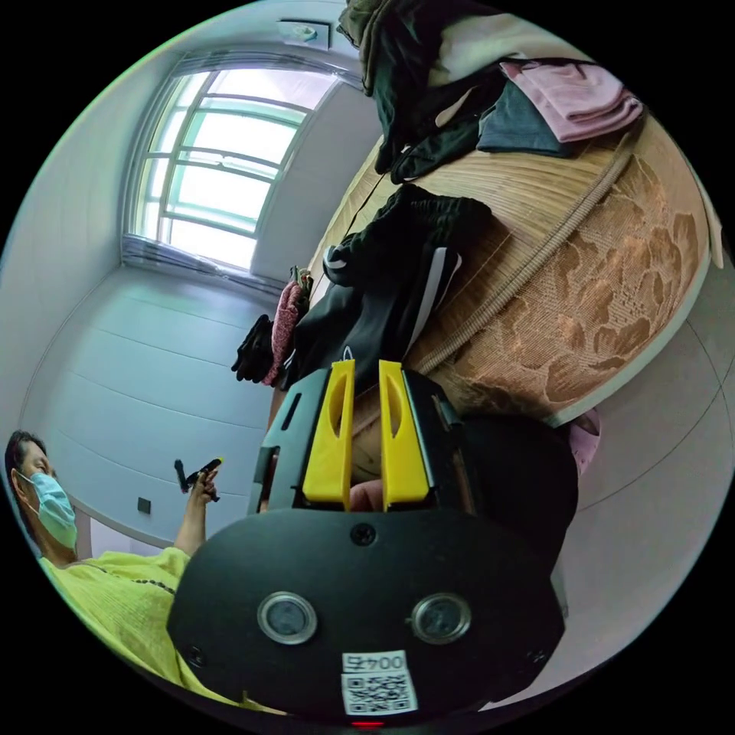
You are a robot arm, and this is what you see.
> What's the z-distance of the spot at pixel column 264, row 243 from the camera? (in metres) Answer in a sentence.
In camera coordinates, the spot at pixel column 264, row 243 has a depth of 2.50m.
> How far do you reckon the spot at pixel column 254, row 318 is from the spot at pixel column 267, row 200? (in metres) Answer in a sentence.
A string stretched from the spot at pixel column 254, row 318 to the spot at pixel column 267, row 200 would measure 1.71m.
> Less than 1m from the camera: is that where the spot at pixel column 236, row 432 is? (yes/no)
no
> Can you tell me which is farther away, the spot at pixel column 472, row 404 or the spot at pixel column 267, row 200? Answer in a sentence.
Between the spot at pixel column 472, row 404 and the spot at pixel column 267, row 200, the one lying at greater depth is the spot at pixel column 267, row 200.
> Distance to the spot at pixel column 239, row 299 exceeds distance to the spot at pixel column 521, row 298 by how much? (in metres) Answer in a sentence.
The front-to-back separation from the spot at pixel column 521, row 298 back to the spot at pixel column 239, row 299 is 2.82m.
